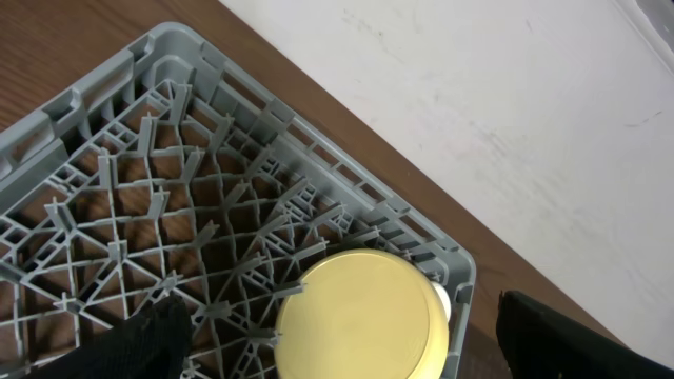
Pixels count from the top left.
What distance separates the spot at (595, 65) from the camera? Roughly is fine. 401 mm
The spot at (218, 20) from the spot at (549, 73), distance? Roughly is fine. 470 mm
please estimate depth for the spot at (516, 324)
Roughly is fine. 86 mm
